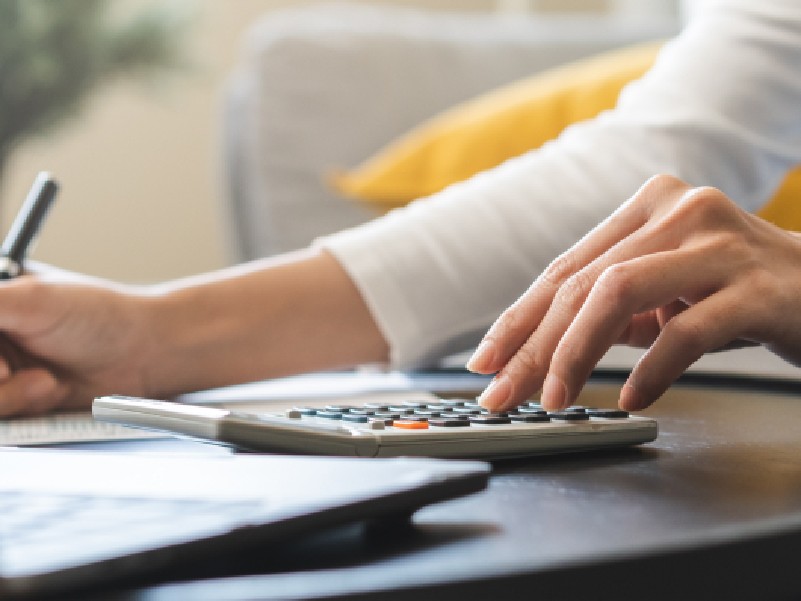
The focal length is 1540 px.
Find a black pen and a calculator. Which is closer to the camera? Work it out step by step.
Black pen: pixel (2, 271), depth ~ 69.8 cm
Calculator: pixel (389, 425), depth ~ 47.6 cm
Depths: 47.6 < 69.8
Closer: calculator
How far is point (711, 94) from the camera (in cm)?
75.4
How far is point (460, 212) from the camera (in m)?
0.72
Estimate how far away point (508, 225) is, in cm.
72.5
